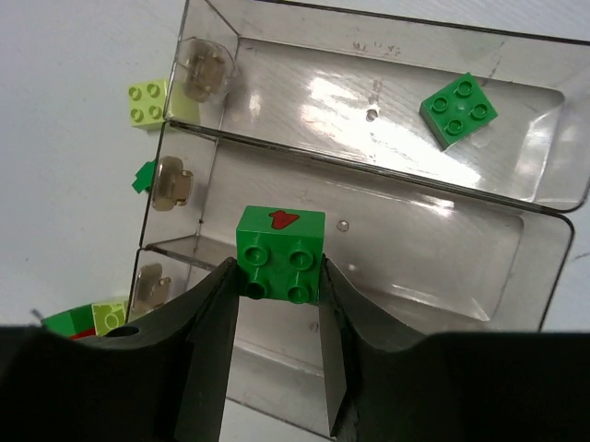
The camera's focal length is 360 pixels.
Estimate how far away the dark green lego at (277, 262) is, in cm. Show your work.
Real span ≈ 3.4 cm
Endpoints: (274, 298), (282, 209)
Span in the image = √((282 - 274)² + (298 - 209)²) = 89 px
Depth = focal length · real span / span in the image = 360 · 3.4 / 89 = 13.8 cm
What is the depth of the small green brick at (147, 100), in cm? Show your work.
Real span ≈ 3.6 cm
Endpoints: (147, 81), (147, 130)
Span in the image = 130 - 81 = 49 px
Depth = focal length · real span / span in the image = 360 · 3.6 / 49 = 26.4 cm
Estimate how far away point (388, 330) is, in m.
0.078
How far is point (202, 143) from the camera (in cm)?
25.6
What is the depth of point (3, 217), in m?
0.339
